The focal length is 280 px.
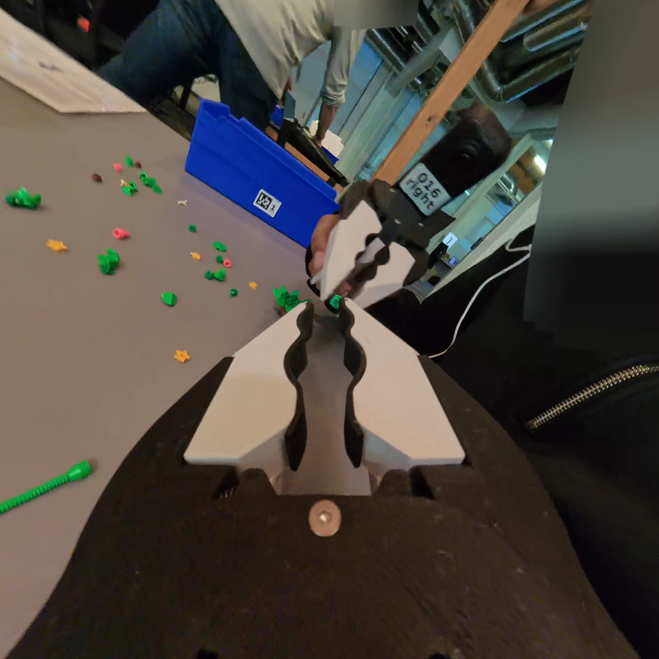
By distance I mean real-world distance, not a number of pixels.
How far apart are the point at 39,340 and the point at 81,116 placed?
1.276ft

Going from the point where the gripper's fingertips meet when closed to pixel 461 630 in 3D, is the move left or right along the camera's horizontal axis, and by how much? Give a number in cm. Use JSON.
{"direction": "right", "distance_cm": 1.8}

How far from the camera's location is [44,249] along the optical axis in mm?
186

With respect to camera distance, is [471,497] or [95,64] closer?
[471,497]

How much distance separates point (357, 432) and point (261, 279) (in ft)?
0.983

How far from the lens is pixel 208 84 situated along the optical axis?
4769 mm

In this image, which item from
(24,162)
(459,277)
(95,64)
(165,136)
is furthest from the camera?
(95,64)

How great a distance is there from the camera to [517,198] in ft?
13.923

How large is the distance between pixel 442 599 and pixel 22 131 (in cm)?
43.9

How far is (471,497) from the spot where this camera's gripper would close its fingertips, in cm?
11.1

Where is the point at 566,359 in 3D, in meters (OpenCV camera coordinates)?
(0.183, 0.023, 0.214)

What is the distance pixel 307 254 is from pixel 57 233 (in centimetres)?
19.5

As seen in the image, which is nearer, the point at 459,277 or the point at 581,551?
the point at 581,551

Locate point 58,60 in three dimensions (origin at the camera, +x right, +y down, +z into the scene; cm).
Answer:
(-43.9, -43.6, 44.8)

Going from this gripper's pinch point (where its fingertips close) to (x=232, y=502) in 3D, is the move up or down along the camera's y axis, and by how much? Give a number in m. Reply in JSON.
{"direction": "down", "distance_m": 0.047}

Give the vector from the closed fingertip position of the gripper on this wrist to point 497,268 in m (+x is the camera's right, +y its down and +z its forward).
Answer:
(0.198, -0.058, 0.173)

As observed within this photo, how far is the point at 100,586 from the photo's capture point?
0.147 feet

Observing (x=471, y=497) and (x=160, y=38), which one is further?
(x=160, y=38)

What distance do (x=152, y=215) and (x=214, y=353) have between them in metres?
0.191

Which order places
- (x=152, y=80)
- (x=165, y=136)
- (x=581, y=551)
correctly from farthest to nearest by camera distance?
(x=152, y=80) > (x=165, y=136) > (x=581, y=551)

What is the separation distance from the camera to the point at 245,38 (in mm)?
1013

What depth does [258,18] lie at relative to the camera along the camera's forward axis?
3.244 ft

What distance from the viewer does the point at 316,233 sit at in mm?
235

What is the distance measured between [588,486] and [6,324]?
34.0 cm

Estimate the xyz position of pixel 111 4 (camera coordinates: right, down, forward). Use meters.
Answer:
(-1.084, -1.613, 1.374)

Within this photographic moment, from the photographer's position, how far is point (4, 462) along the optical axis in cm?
10.7

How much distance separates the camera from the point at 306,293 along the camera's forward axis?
1.297 feet
